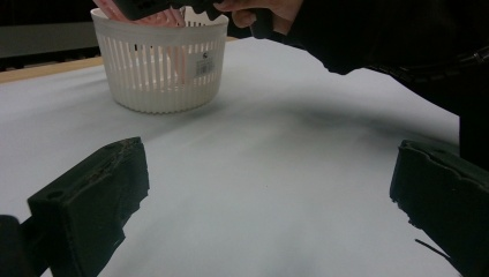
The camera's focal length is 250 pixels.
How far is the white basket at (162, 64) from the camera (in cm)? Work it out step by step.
True span ≈ 13.8 cm
Edges: (103, 60), (223, 60)
Span in the image = 223 - 103 = 120 px
Depth = focal length × true span / span in the image = 250 × 13.8 / 120 = 28.8 cm
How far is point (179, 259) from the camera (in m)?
0.16
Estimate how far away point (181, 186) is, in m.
0.21
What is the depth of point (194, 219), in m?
0.19
